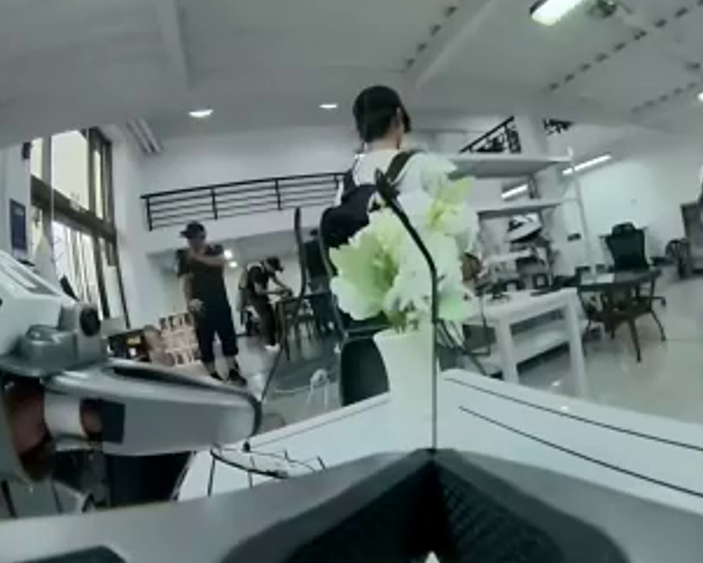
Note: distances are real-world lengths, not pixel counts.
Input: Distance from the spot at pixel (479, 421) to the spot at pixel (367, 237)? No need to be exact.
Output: Approx. 40 centimetres.
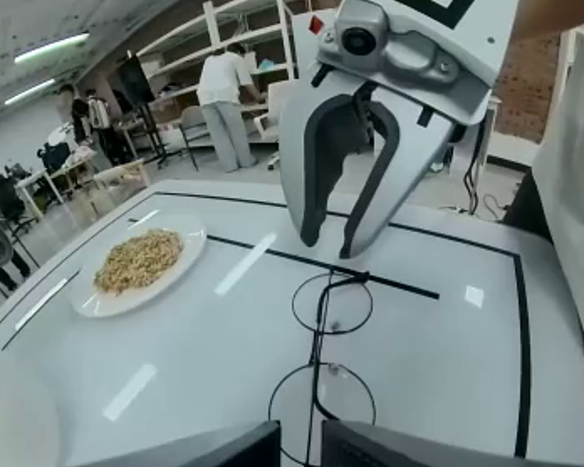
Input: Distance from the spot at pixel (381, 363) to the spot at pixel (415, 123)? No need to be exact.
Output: Approx. 14 centimetres.
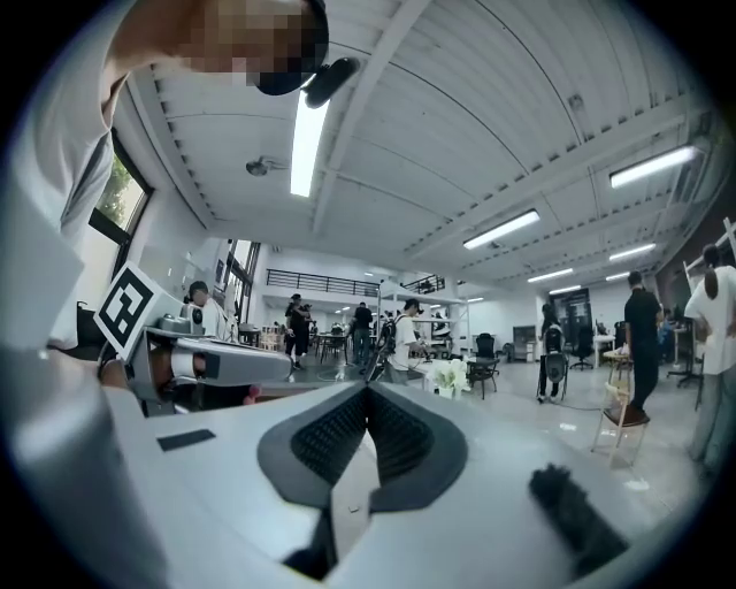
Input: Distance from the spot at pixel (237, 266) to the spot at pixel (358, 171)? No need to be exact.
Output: Approx. 473 centimetres.
